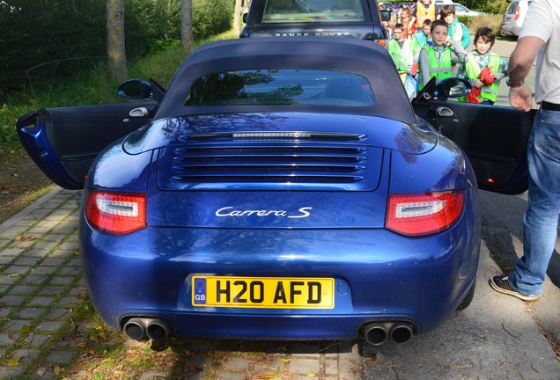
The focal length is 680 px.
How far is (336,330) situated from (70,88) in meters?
7.69

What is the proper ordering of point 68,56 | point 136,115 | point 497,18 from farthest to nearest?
point 497,18 → point 68,56 → point 136,115

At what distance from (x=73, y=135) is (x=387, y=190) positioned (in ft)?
9.24

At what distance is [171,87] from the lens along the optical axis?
4082 mm

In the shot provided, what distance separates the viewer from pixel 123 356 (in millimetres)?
3479

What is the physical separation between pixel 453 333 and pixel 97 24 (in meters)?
14.0

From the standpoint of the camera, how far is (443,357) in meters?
3.48

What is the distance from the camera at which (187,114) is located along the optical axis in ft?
12.3

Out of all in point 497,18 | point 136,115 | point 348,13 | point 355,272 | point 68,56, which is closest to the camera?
point 355,272

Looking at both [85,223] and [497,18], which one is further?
[497,18]

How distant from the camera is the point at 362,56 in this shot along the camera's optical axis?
4168 millimetres

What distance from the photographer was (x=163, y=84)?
16.2 m

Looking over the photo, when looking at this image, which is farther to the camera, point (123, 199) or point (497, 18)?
point (497, 18)

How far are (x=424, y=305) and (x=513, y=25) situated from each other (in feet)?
102

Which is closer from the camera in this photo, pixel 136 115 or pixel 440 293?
pixel 440 293

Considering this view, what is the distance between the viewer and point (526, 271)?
4.20 meters

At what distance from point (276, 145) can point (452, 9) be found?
9533mm

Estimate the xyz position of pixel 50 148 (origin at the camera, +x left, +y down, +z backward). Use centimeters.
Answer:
(161, -29, -477)

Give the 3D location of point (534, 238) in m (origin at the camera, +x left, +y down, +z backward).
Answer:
(-1.53, 0.29, -4.09)

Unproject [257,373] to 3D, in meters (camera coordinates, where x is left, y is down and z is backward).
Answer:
(0.11, 0.89, -3.30)

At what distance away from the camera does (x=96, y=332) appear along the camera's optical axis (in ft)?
12.3

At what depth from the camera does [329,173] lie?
3.01m

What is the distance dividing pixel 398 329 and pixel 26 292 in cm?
249
